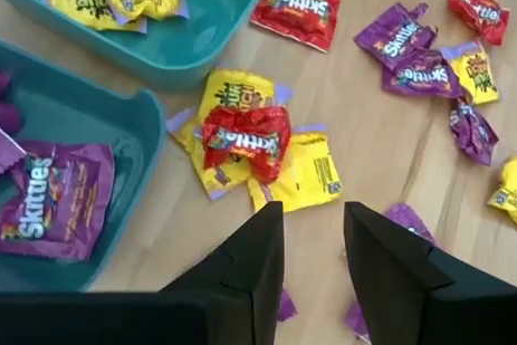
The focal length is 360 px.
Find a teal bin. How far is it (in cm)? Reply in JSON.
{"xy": [176, 56], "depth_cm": 31.6}
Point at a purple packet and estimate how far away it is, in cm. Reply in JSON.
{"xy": [48, 223], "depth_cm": 25.3}
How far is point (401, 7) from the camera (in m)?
0.406
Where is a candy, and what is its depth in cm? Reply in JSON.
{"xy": [298, 3], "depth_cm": 34.6}
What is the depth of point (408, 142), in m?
0.370
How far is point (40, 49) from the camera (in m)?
0.290
